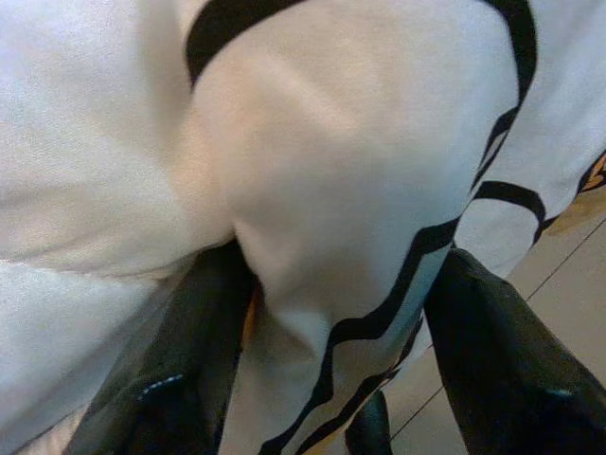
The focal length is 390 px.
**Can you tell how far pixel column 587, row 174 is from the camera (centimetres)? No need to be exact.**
14

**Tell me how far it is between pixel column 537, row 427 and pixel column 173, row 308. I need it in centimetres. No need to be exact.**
6

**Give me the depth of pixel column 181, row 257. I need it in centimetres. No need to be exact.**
8

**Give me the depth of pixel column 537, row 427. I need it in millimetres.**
60

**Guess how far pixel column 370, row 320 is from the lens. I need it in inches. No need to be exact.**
3

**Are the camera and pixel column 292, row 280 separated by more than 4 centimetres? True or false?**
true

